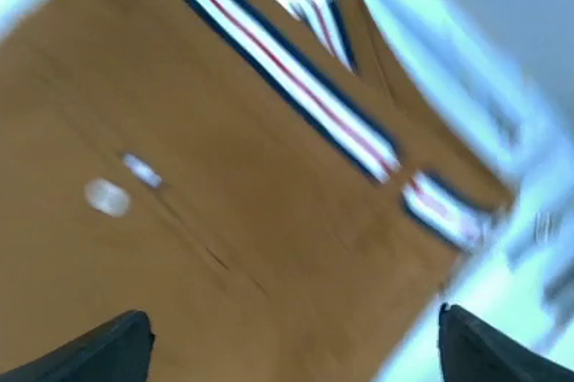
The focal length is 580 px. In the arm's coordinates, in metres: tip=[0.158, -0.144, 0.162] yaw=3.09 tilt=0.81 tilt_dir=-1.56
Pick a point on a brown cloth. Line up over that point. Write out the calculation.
Brown cloth: at (279, 269)
Spot straight below the gripper: (321, 264)
Gap right in the picture ≈ -0.022 m
Gap up in the picture ≈ -0.002 m
Picture right, in the arm's axes = (cos(yaw), sin(yaw)) = (cos(3.09), sin(3.09)) = (-0.999, 0.052)
Picture up, in the arm's axes = (-sin(yaw), cos(yaw)) = (-0.052, -0.999)
Move = gap right * picture right + gap up * picture up = -0.022 * (-0.999, 0.052) + (-0.002) * (-0.052, -0.999) = (0.022, 0.001) m
New position = tip + move = (0.158, -0.144) + (0.022, 0.001) = (0.180, -0.143) m
Length of the move = sqrt(0.022^2 + 0.001^2) = 0.022 m
Lined up before the move (within 0.02 m)? 0.022 >= 0.02, so no
